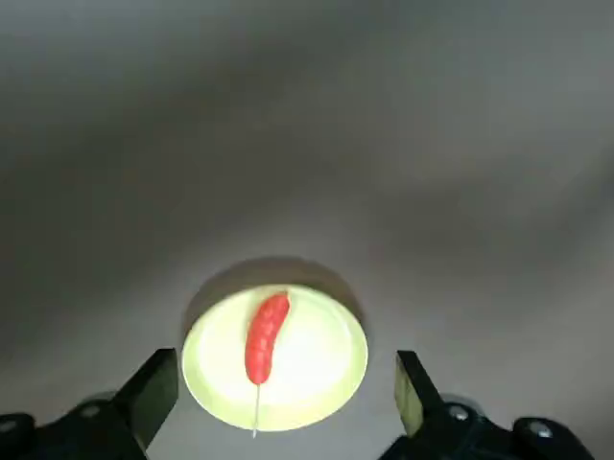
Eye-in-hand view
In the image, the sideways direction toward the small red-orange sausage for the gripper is left.
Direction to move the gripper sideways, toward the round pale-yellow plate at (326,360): right.
